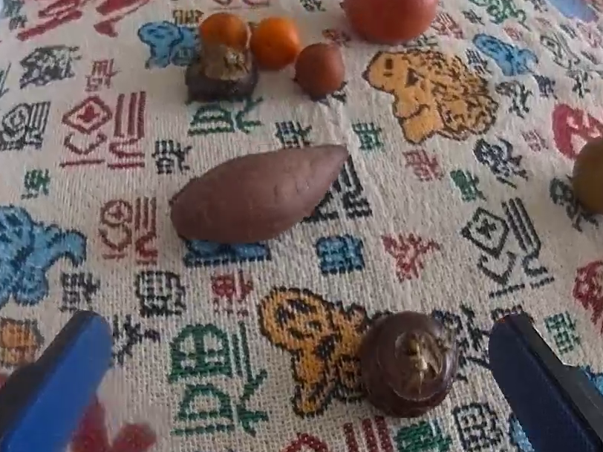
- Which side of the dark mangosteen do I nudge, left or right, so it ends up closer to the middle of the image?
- Right
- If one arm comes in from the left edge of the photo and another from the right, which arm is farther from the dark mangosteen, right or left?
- Left
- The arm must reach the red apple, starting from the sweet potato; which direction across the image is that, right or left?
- Right
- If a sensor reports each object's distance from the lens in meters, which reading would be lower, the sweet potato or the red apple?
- The sweet potato
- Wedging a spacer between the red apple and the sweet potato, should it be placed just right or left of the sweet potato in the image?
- Right
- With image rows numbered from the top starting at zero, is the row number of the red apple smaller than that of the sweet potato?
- Yes
